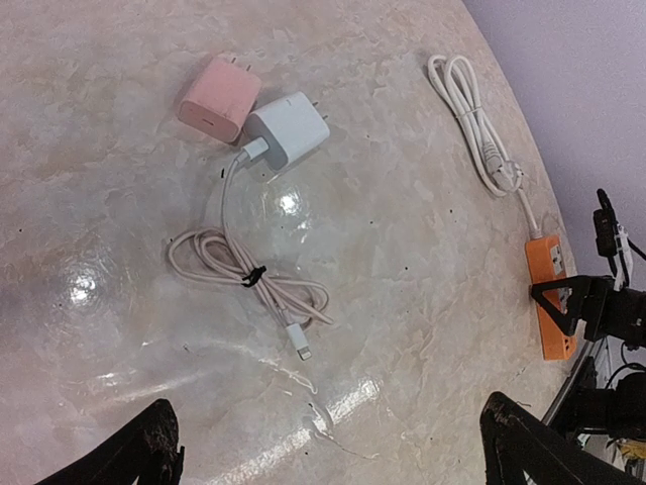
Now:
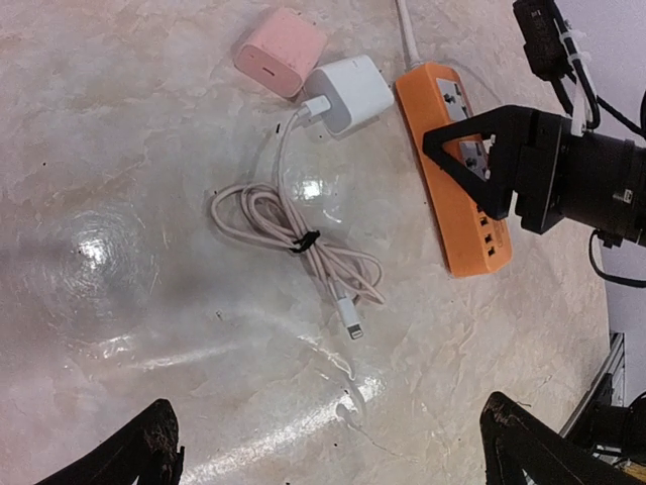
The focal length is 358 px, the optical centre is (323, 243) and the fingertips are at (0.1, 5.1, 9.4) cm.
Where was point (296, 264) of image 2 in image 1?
[250, 296]
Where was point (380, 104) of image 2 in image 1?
[316, 138]
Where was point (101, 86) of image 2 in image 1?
[61, 153]
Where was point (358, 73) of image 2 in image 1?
[292, 111]
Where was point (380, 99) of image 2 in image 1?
[315, 133]
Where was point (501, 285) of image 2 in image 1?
[458, 289]
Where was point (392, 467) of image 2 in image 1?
[365, 469]
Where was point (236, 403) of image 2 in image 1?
[210, 423]
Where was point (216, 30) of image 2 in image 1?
[159, 86]
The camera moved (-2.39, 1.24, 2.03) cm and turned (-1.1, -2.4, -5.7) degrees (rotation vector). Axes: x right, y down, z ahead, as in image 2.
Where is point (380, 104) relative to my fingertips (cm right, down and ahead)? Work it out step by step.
In image 1: (316, 138)
Lens distortion: too large to triangulate
Depth ~ 20.9 cm
Right of the camera ~ 3.5 cm
Down from the camera ~ -8.6 cm
From the fingertips = (right, down, depth) - fingertips = (3.5, -8.6, 20.9) - (0.1, 5.1, 9.4) = (3.4, -13.7, 11.5) cm
Between the fingers? no
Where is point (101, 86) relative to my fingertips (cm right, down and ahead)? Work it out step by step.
In image 1: (61, 153)
Lens distortion: too large to triangulate
Depth ~ 15.4 cm
Right of the camera ~ -12.0 cm
Down from the camera ~ -8.5 cm
From the fingertips = (right, down, depth) - fingertips = (-12.0, -8.5, 15.4) - (0.1, 5.1, 9.4) = (-12.1, -13.6, 6.0) cm
Between the fingers? no
